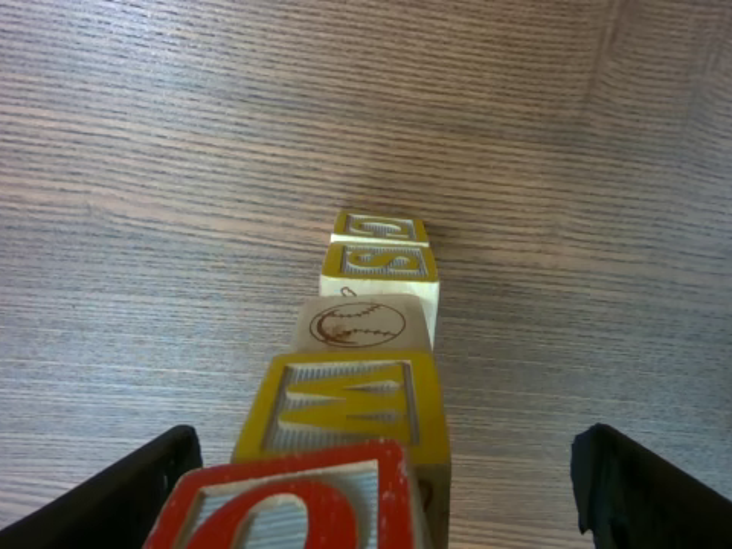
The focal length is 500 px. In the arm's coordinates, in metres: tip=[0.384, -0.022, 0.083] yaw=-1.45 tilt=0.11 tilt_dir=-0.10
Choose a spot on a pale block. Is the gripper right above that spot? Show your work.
Pale block: pixel (369, 269)
Spot straight below the gripper: (387, 278)
Error right in the picture ~ -0.005 m
Error up in the picture ~ 0.022 m
Picture right, in the arm's axes = (cos(yaw), sin(yaw)) = (cos(-1.45), sin(-1.45)) = (0.121, -0.993)
Picture up, in the arm's axes = (-sin(yaw), cos(yaw)) = (0.993, 0.121)
Move = error right * picture right + error up * picture up = -0.005 * (0.121, -0.993) + 0.022 * (0.993, 0.121) = (0.021, 0.008) m
Goal = tip + move = (0.384, -0.022) + (0.021, 0.008) = (0.405, -0.014) m
Length of the move = sqrt(0.021**2 + 0.008**2) = 0.022 m
Lined up (within 0.02 m)? 0.022 >= 0.02, so no
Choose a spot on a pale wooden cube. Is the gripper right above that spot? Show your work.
Pale wooden cube: pixel (362, 227)
Spot straight below the gripper: (387, 278)
Error right in the picture ~ -0.008 m
Error up in the picture ~ 0.023 m
Picture right, in the arm's axes = (cos(yaw), sin(yaw)) = (cos(-1.45), sin(-1.45)) = (0.121, -0.993)
Picture up, in the arm's axes = (-sin(yaw), cos(yaw)) = (0.993, 0.121)
Move = error right * picture right + error up * picture up = -0.008 * (0.121, -0.993) + 0.023 * (0.993, 0.121) = (0.022, 0.011) m
Goal = tip + move = (0.384, -0.022) + (0.022, 0.011) = (0.406, -0.011) m
Length of the move = sqrt(0.022**2 + 0.011**2) = 0.025 m
Lined up (within 0.02 m)? 0.025 >= 0.02, so no
